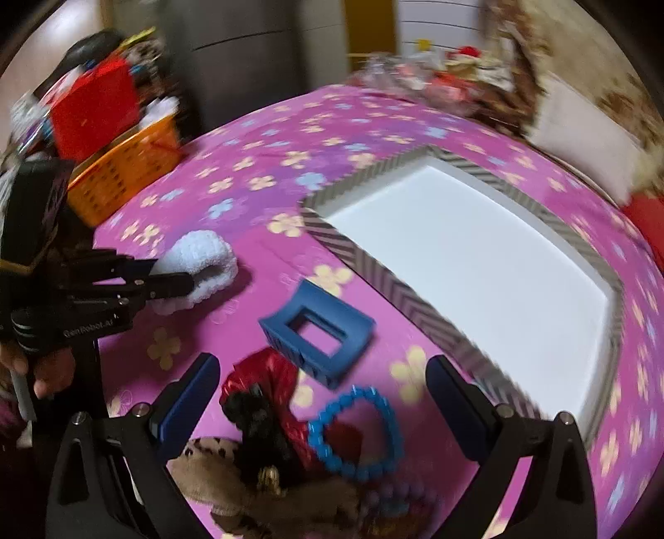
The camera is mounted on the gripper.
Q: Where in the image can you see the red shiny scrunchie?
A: column 262, row 373
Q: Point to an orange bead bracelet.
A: not in this picture
